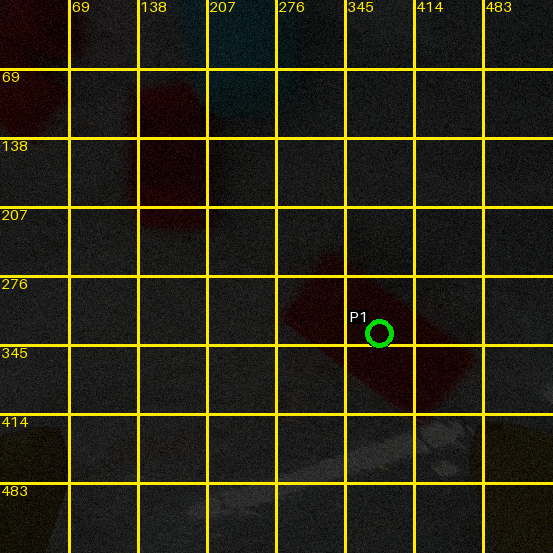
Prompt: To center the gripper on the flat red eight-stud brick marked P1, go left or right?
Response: right

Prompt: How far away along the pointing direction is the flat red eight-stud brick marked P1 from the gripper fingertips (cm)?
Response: 6.5 centimeters

